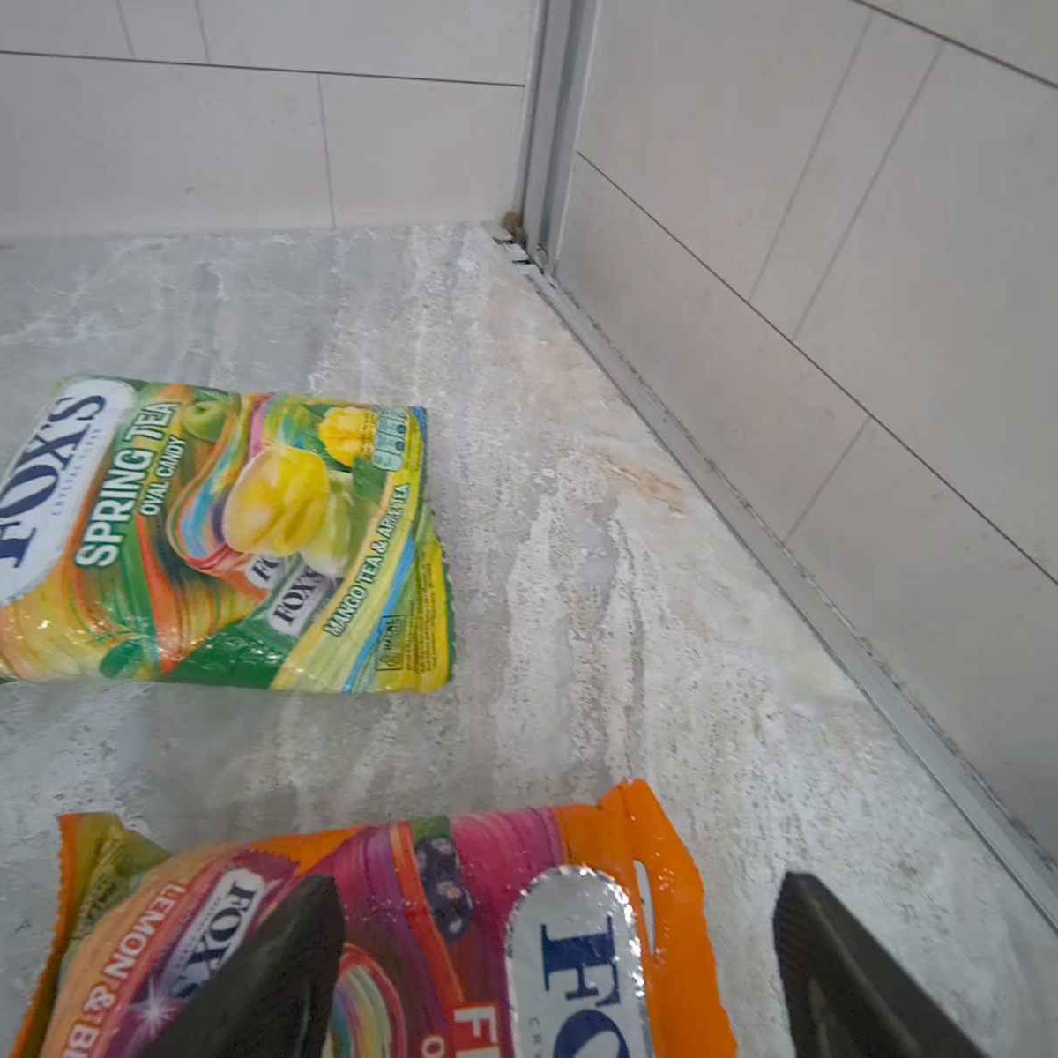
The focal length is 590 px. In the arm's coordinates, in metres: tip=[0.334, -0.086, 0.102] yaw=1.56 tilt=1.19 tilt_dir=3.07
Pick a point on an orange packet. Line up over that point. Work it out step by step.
Orange packet: at (450, 879)
Spot straight below the gripper: (501, 991)
Offset right in the image ≈ -0.015 m
Offset up in the image ≈ 0.023 m
Image right, in the arm's axes = (cos(yaw), sin(yaw)) = (cos(1.56), sin(1.56)) = (0.011, 1.000)
Image up, in the arm's axes = (-sin(yaw), cos(yaw)) = (-1.000, 0.011)
Move = offset right × image right + offset up × image up = -0.015 × (0.011, 1.000) + 0.023 × (-1.000, 0.011) = (-0.023, -0.015) m
Goal = tip + move = (0.334, -0.086) + (-0.023, -0.015) = (0.311, -0.101) m
Length of the move = √((-0.023)² + (-0.015)²) = 0.027 m
Lined up to begin with (within 0.02 m)? 0.027 ≥ 0.02, so no
